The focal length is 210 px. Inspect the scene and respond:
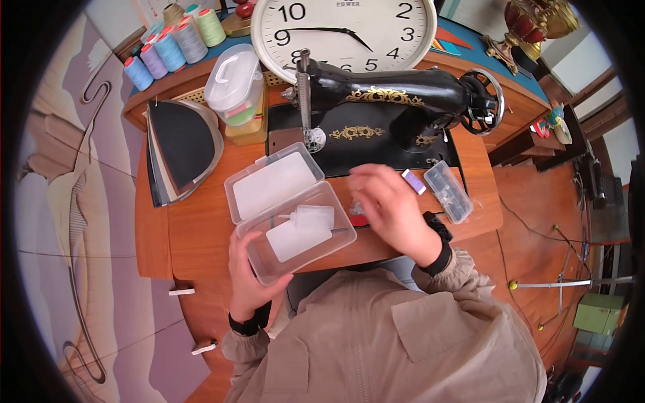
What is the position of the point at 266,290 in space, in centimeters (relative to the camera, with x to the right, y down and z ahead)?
(-9.9, 12.8, 29.1)

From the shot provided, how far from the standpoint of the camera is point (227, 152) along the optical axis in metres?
0.382

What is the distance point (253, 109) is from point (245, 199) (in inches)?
6.66

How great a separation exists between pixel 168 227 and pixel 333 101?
0.410 meters

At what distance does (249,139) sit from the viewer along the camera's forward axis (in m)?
0.356

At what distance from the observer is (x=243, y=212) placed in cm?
33.2

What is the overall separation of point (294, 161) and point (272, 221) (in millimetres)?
117

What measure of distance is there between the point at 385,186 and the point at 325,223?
0.491 feet

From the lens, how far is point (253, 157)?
0.380m

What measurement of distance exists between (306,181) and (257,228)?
4.91 inches

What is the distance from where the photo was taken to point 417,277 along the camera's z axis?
32.6 cm

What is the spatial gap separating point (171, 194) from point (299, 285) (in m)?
0.398

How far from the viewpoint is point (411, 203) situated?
0.245m

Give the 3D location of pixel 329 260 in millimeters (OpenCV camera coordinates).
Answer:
(-1, 93, 357)

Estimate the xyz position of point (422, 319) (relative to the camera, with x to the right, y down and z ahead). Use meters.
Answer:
(0.108, 0.130, 0.197)

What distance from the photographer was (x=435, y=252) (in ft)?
0.879

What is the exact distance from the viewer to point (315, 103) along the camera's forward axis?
10.48 inches

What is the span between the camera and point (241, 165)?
0.375 meters
